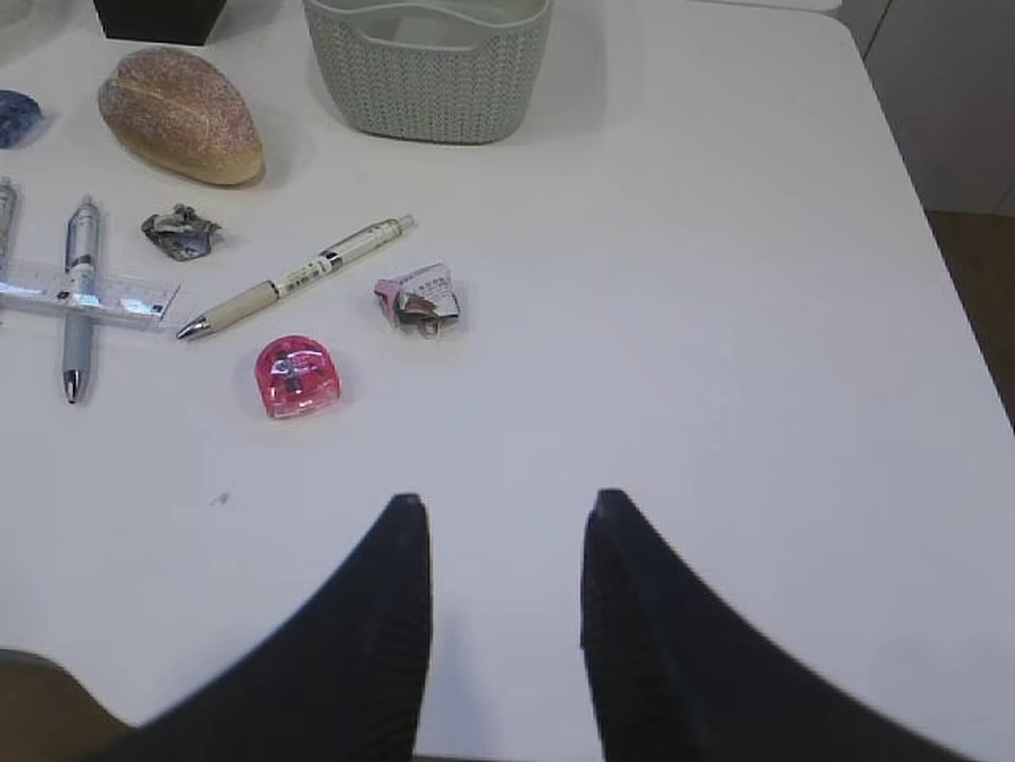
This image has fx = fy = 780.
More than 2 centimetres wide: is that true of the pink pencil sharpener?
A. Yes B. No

A

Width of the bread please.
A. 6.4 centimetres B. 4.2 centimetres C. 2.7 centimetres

A

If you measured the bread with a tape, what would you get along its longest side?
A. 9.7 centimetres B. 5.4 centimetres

A

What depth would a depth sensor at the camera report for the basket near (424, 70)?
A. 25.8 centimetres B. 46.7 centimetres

B

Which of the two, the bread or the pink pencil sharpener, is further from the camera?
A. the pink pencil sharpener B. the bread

B

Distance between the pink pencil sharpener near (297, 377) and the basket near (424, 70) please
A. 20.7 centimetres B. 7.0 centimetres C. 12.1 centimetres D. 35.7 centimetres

A

